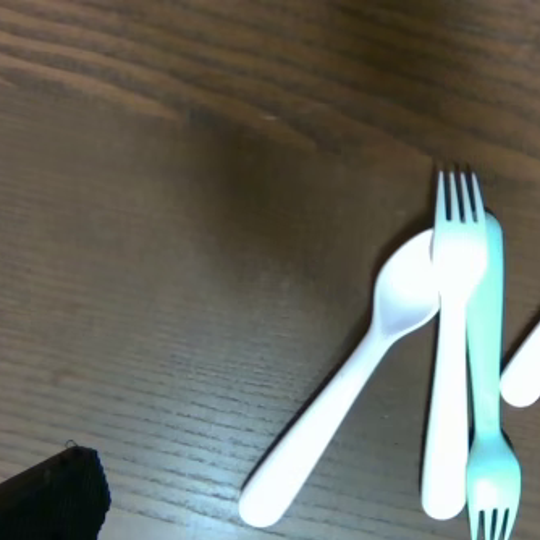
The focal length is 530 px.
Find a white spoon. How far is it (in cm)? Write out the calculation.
Location: (408, 288)
Edges: (260, 525), (431, 255)
Size in pixels = √((431 - 260)² + (525 - 255)²) = 320 px
True size ≈ 14.5 cm
Distance from the camera = focal length · true size / size in pixels = 530 · 14.5 / 320 = 24.0 cm
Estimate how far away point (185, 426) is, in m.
0.237
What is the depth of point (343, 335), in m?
0.244
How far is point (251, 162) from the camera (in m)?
0.238
